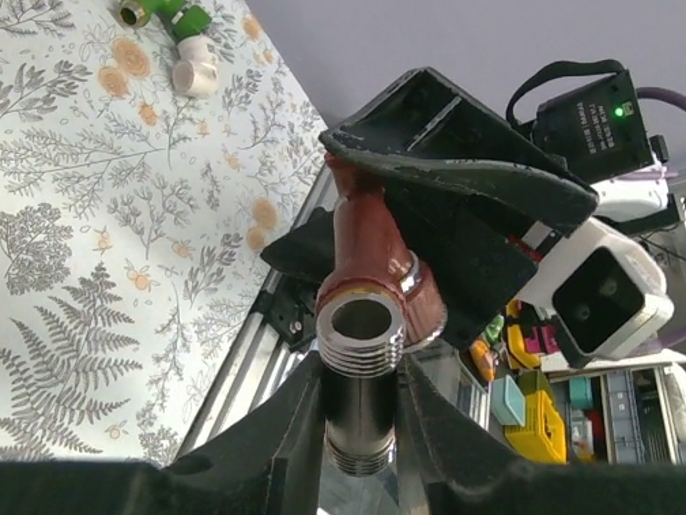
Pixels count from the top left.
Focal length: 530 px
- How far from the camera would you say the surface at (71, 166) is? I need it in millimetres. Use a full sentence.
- Along the camera's viewing axis, the surface at (71, 166) is 432 millimetres out.
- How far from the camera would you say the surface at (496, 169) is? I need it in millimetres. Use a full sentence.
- Along the camera's viewing axis, the surface at (496, 169) is 208 millimetres out.
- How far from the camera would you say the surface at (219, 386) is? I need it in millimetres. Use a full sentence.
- Along the camera's viewing axis, the surface at (219, 386) is 492 millimetres out.
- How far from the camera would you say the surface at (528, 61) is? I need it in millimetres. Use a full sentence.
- Along the camera's viewing axis, the surface at (528, 61) is 726 millimetres out.
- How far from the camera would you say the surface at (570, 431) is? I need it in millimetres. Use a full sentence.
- Along the camera's viewing axis, the surface at (570, 431) is 3975 millimetres out.
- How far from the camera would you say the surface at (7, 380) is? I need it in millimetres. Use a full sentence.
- Along the camera's viewing axis, the surface at (7, 380) is 348 millimetres out.
